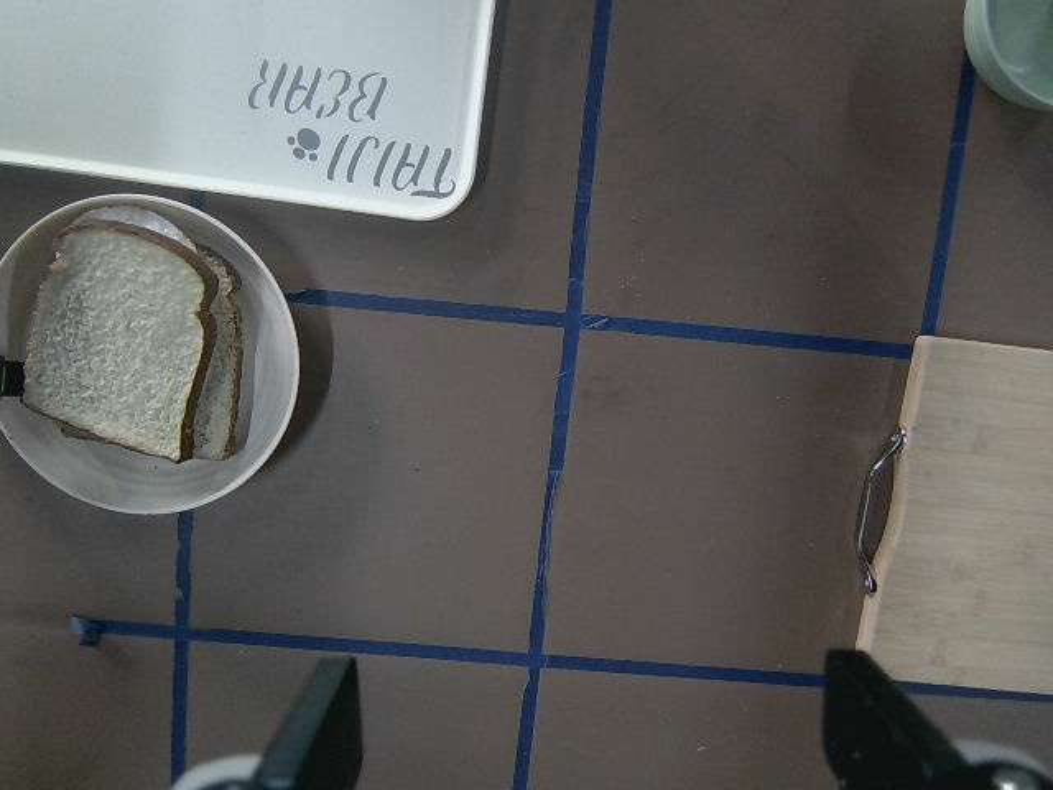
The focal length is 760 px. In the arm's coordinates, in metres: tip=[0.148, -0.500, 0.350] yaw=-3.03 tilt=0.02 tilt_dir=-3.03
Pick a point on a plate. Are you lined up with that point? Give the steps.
Plate: pixel (115, 478)
Going straight down, the gripper lands at: (539, 433)
Gap right in the image ≈ -0.278 m
Gap up in the image ≈ -0.024 m
Image right, in the arm's axes = (cos(yaw), sin(yaw)) = (cos(-3.03), sin(-3.03)) = (-0.994, -0.111)
Image up, in the arm's axes = (-sin(yaw), cos(yaw)) = (0.111, -0.994)
Move = gap right × image right + gap up × image up = -0.278 × (-0.994, -0.111) + (-0.024) × (0.111, -0.994) = (0.274, 0.055) m
Target = tip + move = (0.148, -0.500) + (0.274, 0.055) = (0.422, -0.445) m
Length of the move = √(0.274² + 0.055²) = 0.279 m
Lined up (within 0.02 m)? 0.279 ≥ 0.02, so no
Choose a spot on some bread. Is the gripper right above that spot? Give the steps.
Bread: pixel (122, 328)
Going straight down, the gripper lands at: (539, 433)
Gap right in the image ≈ -0.246 m
Gap up in the image ≈ 0.074 m
Image right, in the arm's axes = (cos(yaw), sin(yaw)) = (cos(-3.03), sin(-3.03)) = (-0.994, -0.111)
Image up, in the arm's axes = (-sin(yaw), cos(yaw)) = (0.111, -0.994)
Move = gap right × image right + gap up × image up = -0.246 × (-0.994, -0.111) + 0.074 × (0.111, -0.994) = (0.253, -0.046) m
Target = tip + move = (0.148, -0.500) + (0.253, -0.046) = (0.401, -0.546) m
Length of the move = √(0.253² + (-0.046)²) = 0.257 m
Lined up (within 0.02 m)? 0.257 ≥ 0.02, so no
